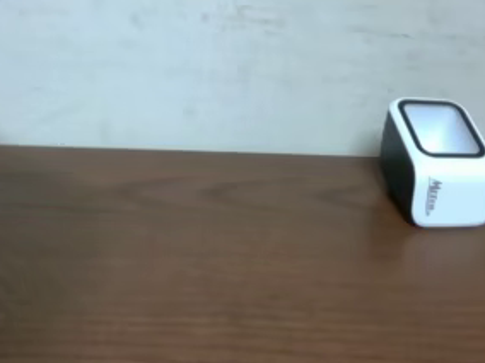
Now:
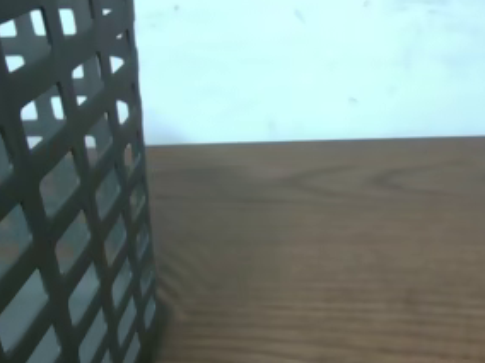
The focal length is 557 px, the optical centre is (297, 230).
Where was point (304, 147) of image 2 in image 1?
[138, 155]
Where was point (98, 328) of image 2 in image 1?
out of view
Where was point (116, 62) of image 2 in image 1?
out of view
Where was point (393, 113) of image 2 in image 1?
[230, 127]
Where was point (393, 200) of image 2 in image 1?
[225, 213]
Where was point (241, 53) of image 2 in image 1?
[71, 53]
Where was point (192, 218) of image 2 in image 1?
[5, 226]
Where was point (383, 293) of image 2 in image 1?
[207, 307]
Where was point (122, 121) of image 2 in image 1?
out of view
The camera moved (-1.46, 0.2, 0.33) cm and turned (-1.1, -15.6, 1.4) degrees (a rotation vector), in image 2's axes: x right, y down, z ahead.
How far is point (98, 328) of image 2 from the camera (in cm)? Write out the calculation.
Match in image 1: out of view, so can't triangulate
Estimated depth ~ 22.4 cm
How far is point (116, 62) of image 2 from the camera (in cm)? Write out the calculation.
Match in image 1: out of view, so can't triangulate
Estimated depth ~ 24.3 cm
